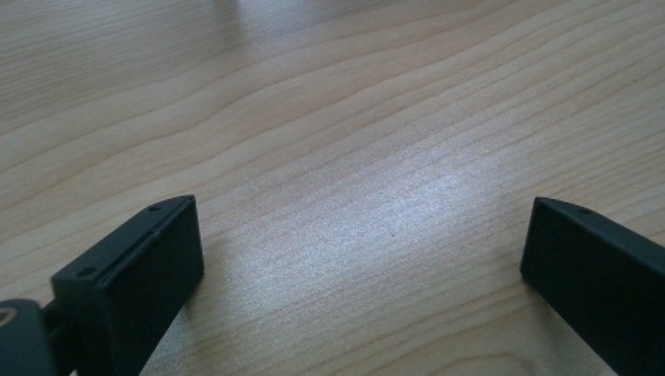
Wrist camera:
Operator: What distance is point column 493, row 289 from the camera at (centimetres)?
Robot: I'd estimate 9.6 cm.
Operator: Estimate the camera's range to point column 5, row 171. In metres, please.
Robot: It's 0.113 m away.
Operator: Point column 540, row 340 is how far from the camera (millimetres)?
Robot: Around 90 mm.
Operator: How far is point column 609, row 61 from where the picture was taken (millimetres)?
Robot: It's 136 mm away.
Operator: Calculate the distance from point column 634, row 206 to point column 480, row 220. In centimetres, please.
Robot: Approximately 5.0 cm.
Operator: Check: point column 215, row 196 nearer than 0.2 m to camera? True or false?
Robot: True.
